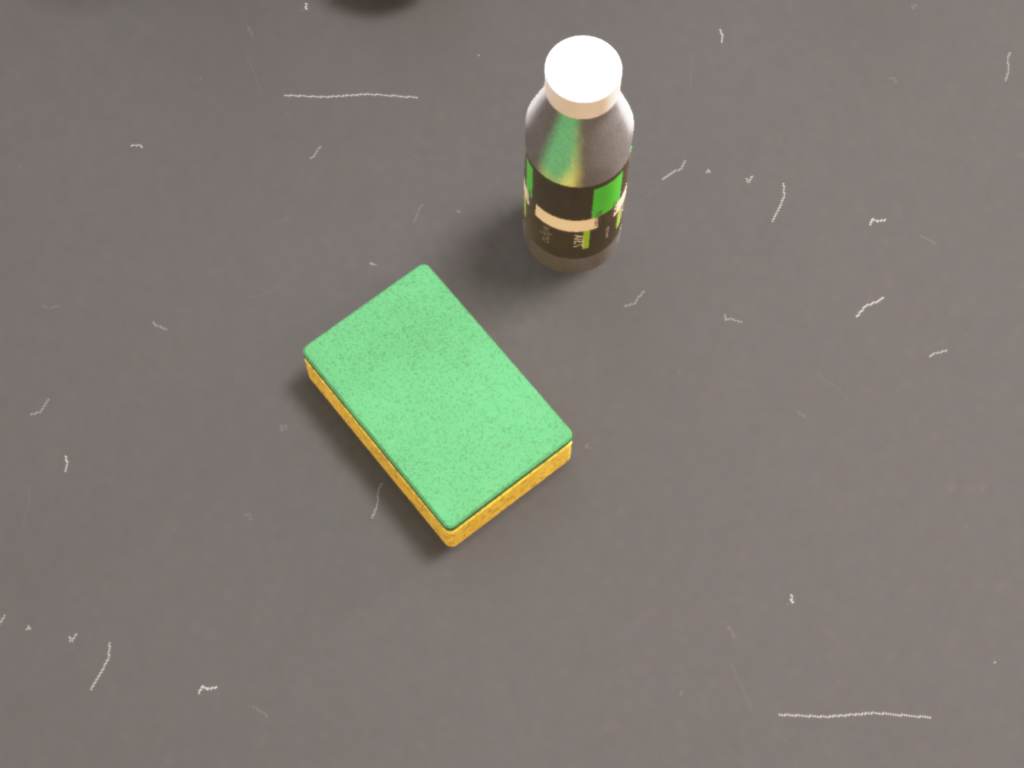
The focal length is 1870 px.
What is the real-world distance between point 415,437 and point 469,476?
0.095 feet

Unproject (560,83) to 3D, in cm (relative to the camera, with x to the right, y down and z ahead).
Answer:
(1.9, -11.7, 73.0)

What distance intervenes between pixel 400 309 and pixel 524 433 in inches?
3.10

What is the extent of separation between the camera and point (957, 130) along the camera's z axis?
88.2cm

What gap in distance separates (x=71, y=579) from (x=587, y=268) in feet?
0.871

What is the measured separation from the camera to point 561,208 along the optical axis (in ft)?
2.612

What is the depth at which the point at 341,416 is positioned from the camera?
82.4 centimetres

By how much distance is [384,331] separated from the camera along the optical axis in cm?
81.0

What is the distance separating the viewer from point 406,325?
0.812 m

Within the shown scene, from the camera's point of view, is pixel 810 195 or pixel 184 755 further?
pixel 810 195

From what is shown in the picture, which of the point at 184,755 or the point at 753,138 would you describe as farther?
the point at 753,138

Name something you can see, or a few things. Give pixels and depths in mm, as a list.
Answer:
- bottle (577,157): 758 mm

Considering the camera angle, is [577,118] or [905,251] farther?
[905,251]

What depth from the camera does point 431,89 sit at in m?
0.889

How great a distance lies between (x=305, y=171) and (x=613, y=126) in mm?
182

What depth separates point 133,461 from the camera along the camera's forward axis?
81.8 centimetres

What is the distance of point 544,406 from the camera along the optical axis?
79.8 centimetres

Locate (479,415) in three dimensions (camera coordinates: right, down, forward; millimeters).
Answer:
(-14, 13, 796)
